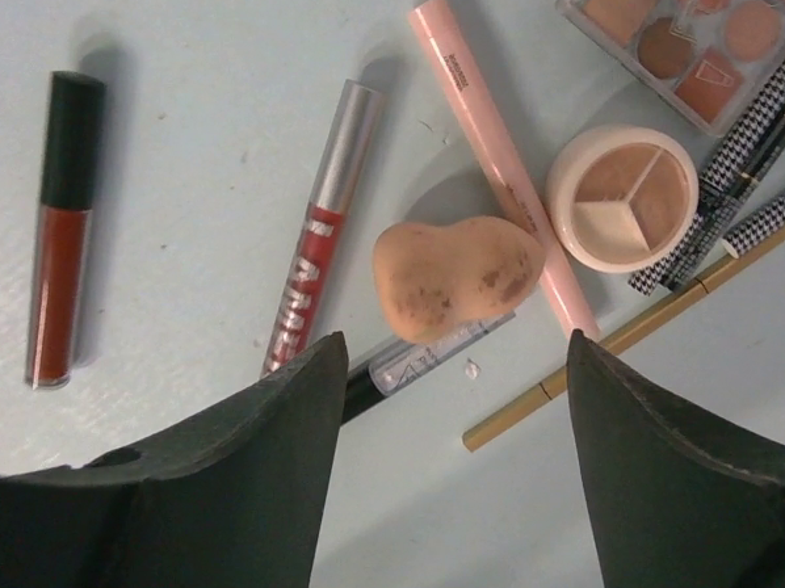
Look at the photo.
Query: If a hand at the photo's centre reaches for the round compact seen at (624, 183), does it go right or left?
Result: right
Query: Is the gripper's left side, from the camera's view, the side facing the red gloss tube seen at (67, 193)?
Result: yes
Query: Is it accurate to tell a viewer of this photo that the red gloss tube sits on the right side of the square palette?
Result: no
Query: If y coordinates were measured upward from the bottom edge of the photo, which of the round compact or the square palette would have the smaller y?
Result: the round compact
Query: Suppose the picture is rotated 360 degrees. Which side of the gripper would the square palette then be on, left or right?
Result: right
